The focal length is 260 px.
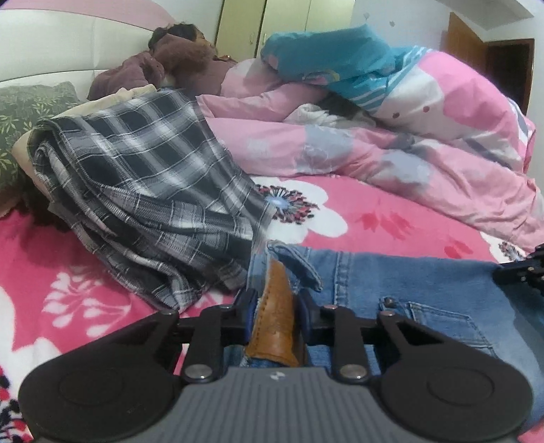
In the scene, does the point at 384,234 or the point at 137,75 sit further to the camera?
the point at 137,75

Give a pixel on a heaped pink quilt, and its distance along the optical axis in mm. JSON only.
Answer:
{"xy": [344, 158], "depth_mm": 613}

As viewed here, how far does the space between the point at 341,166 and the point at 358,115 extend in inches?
9.89

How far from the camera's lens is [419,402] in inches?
1.63

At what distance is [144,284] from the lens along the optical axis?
0.20 metres

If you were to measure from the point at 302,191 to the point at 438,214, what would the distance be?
0.35m

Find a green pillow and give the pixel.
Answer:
[14,115]

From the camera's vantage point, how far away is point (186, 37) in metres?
0.76

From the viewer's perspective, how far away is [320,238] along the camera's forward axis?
357 mm

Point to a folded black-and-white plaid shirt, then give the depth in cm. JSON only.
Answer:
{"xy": [143, 189], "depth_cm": 20.9}

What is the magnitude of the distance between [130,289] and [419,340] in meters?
0.21

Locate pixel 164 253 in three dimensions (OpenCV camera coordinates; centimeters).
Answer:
(-8.7, 2.5, 20.0)

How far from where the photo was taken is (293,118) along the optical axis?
0.69 metres

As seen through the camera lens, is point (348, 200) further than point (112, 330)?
Yes

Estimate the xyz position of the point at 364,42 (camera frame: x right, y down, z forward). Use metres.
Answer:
(0.246, -0.491, 0.563)

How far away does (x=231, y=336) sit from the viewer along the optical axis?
89mm

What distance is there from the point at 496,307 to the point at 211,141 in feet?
1.34

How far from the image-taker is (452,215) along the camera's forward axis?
20.95 inches

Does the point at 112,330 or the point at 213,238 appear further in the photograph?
the point at 213,238

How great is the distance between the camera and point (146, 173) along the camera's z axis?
230 mm
